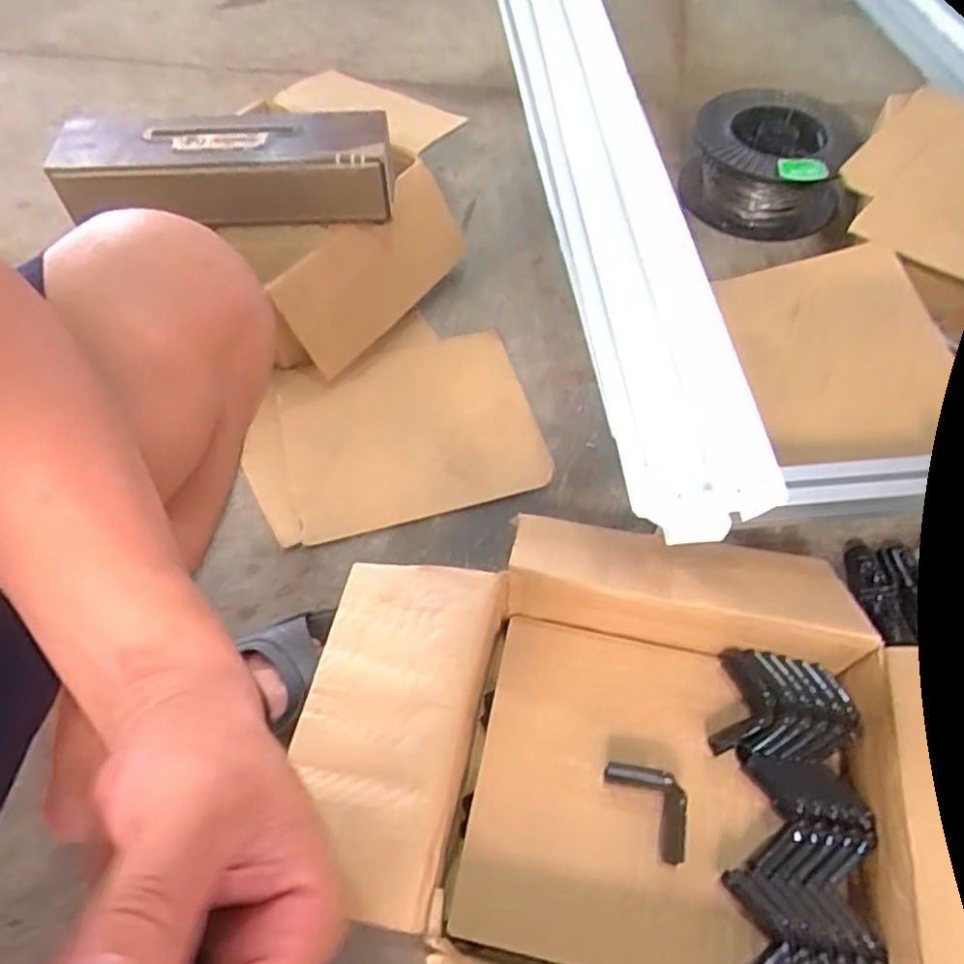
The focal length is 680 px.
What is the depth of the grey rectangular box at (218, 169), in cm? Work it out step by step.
Edge pixels: (45, 174), (391, 165)
Physical span ≈ 42.2 cm
Span in pixels = √((391 - 45)² + (174 - 165)²) = 346 px
Depth = focal length · physical span / span in pixels = 680 · 42.2 / 346 = 82.9 cm
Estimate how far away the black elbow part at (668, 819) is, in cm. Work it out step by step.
Edge pixels: (610, 761), (683, 862)
Physical span ≈ 10.2 cm
Span in pixels = √((683 - 610)² + (862 - 761)²) = 125 px
Depth = focal length · physical span / span in pixels = 680 · 10.2 / 125 = 55.5 cm
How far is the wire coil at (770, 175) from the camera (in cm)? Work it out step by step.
Edge pixels: (690, 140), (863, 140)
Physical span ≈ 28.5 cm
Span in pixels = 863 - 690 = 173 px
Depth = focal length · physical span / span in pixels = 680 · 28.5 / 173 = 112.0 cm
